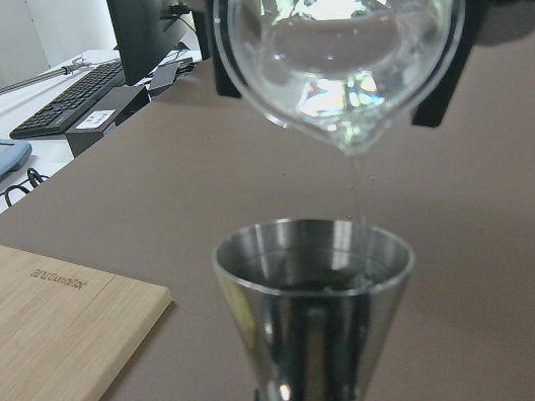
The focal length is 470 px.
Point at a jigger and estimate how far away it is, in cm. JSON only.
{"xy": [294, 268], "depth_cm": 12.8}
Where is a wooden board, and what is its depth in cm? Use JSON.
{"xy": [42, 327], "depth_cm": 42.2}
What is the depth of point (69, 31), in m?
2.305
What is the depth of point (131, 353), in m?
0.403
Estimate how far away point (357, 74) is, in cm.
10.5
